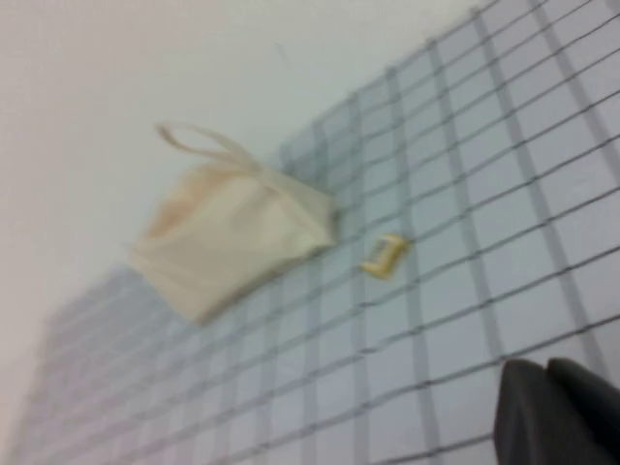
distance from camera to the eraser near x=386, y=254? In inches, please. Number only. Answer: 17.4
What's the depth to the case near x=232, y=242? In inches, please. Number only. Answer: 19.2
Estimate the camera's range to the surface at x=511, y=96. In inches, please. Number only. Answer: 17.7
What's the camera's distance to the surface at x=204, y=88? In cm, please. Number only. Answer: 62.5
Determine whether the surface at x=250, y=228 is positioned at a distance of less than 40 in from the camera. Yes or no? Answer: Yes
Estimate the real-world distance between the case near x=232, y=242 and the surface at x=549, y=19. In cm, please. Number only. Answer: 30.9
